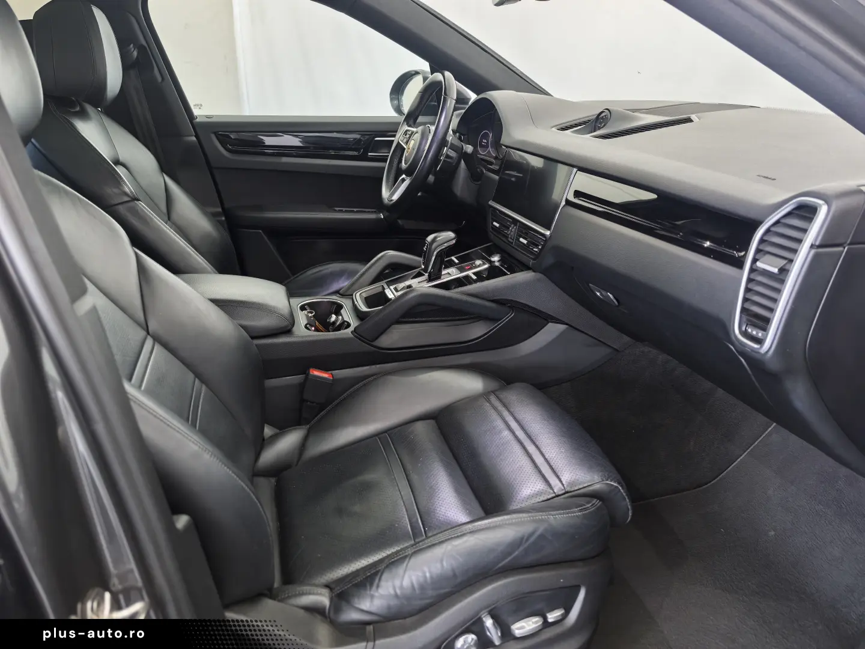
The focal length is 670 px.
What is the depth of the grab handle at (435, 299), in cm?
135.3
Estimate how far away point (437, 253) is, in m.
1.45
